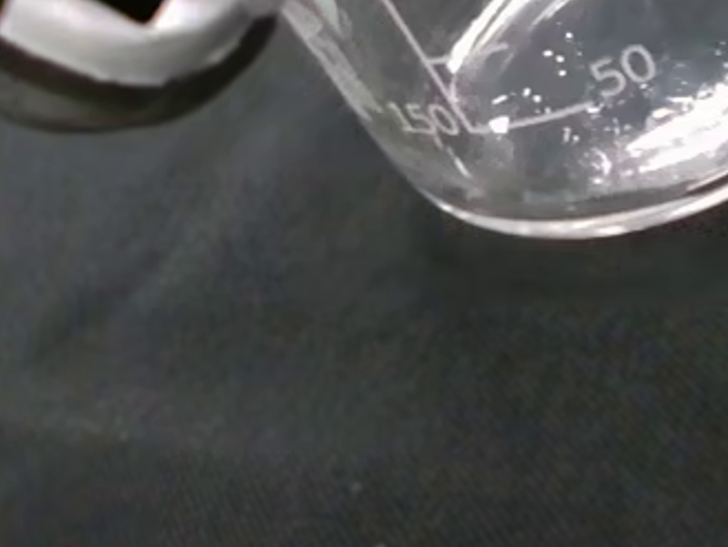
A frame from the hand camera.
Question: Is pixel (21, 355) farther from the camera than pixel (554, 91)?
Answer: Yes

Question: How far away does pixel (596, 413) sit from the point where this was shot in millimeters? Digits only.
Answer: 118

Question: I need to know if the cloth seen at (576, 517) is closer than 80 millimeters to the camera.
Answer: No

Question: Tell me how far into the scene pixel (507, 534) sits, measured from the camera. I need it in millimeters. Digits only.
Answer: 114

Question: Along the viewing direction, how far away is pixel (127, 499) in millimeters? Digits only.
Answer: 142

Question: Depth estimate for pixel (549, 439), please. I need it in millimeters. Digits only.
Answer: 119

